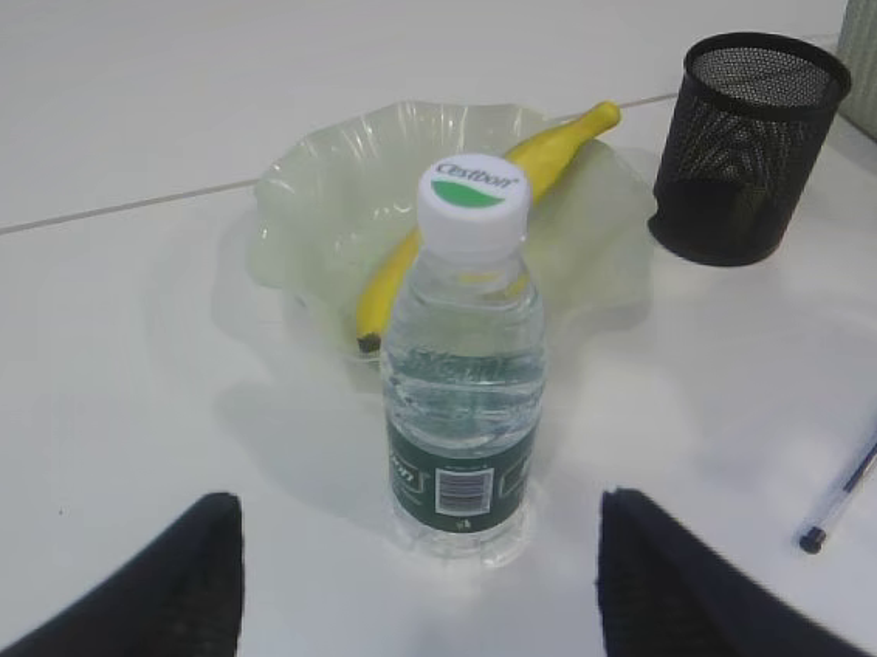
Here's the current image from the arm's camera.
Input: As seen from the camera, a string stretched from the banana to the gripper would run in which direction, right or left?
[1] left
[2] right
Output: 1
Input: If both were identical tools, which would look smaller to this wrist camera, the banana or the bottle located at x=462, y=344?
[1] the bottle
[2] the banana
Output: 2
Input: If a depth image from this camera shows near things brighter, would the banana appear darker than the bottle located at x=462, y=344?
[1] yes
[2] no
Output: 1
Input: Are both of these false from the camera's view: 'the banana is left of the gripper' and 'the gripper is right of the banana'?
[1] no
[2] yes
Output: 2
